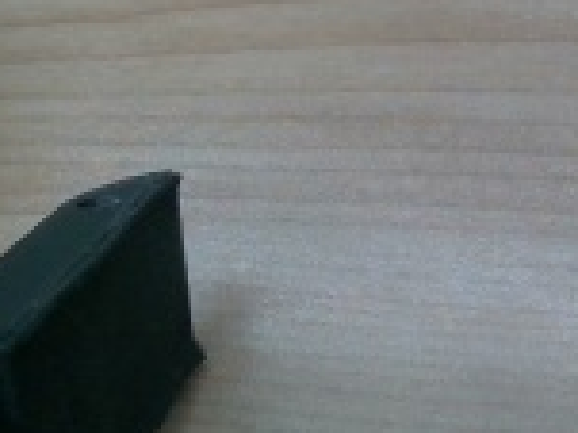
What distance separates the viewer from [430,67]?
0.395ft

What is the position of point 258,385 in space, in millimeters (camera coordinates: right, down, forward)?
(-3, 20, 105)

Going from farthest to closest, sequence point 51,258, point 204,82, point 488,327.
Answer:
point 204,82 > point 488,327 > point 51,258

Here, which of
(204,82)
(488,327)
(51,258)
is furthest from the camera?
(204,82)

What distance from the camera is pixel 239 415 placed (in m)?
0.10

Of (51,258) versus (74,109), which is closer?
(51,258)

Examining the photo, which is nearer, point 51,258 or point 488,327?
point 51,258

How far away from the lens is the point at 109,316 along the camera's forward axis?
0.08 metres

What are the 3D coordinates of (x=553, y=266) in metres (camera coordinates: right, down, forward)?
(0.034, 0.007, 0.104)

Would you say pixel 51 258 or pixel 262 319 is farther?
pixel 262 319

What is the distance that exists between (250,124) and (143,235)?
42 mm

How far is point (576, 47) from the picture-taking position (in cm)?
11.7

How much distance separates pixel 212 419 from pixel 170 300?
0.92 inches

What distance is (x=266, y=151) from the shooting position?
0.390ft

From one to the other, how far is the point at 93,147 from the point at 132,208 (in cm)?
4.5

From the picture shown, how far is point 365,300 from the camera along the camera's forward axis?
4.22 inches

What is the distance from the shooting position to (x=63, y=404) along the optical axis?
0.07 meters

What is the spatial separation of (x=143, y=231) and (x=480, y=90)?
57mm

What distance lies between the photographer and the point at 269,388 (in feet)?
0.34

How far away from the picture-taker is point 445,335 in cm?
10.3

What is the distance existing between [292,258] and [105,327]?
3.9 centimetres

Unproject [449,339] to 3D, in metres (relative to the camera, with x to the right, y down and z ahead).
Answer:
(0.020, 0.015, 0.103)

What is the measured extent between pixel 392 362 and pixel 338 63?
45 millimetres
